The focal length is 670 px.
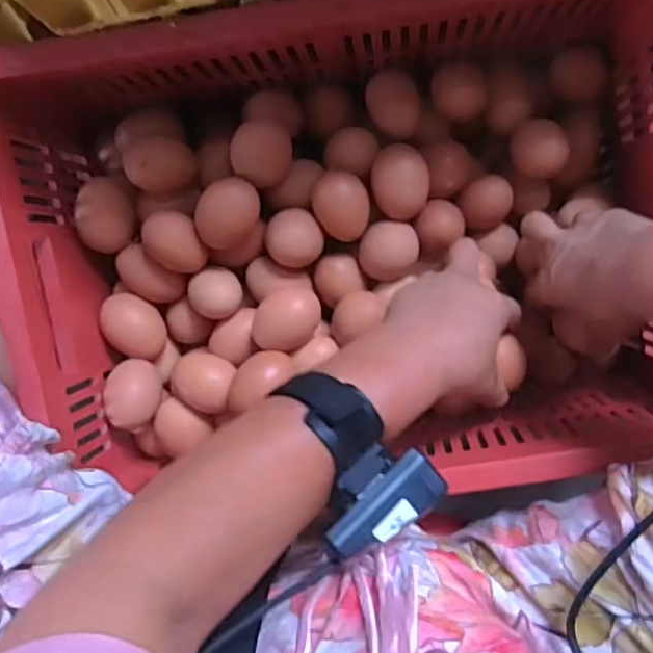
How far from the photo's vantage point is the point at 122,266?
21.09 inches

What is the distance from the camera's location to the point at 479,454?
451 millimetres

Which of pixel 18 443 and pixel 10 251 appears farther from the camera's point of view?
pixel 10 251

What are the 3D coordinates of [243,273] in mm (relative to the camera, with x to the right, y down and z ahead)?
(-65, -42, 540)

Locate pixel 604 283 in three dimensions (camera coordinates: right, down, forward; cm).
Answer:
(16.2, -2.5, 37.7)

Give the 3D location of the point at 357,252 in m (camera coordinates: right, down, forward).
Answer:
(0.025, -0.058, 0.523)

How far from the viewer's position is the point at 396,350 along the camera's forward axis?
37.0 centimetres

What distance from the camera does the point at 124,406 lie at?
0.522 m

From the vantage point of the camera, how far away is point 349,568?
0.376m

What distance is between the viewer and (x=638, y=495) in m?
0.356

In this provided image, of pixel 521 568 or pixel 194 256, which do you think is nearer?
pixel 521 568

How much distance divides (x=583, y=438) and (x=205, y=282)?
0.303 meters

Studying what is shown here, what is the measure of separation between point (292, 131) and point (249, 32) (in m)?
0.102

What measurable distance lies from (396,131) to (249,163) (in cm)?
11.7

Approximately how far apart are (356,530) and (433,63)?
346 mm

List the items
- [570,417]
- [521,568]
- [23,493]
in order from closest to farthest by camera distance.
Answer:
1. [23,493]
2. [521,568]
3. [570,417]

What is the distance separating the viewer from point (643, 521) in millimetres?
340

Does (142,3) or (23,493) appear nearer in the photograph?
(23,493)

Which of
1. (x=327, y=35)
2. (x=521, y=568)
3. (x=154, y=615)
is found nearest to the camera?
(x=154, y=615)

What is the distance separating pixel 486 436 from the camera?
480mm

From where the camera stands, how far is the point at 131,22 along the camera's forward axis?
0.416 meters

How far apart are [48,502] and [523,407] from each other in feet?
1.167

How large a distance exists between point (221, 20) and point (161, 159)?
0.365 ft
